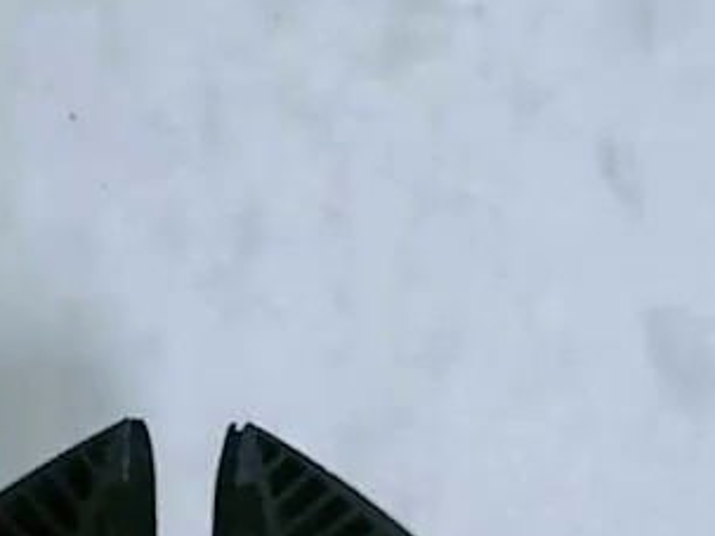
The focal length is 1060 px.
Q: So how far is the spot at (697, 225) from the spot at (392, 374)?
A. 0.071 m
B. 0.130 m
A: A. 0.071 m
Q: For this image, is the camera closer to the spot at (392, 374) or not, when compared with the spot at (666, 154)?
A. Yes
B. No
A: A. Yes
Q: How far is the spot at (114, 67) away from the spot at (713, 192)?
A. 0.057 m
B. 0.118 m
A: B. 0.118 m
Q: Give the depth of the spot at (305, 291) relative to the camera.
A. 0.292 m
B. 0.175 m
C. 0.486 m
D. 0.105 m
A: B. 0.175 m
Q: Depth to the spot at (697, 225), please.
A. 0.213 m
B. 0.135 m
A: A. 0.213 m
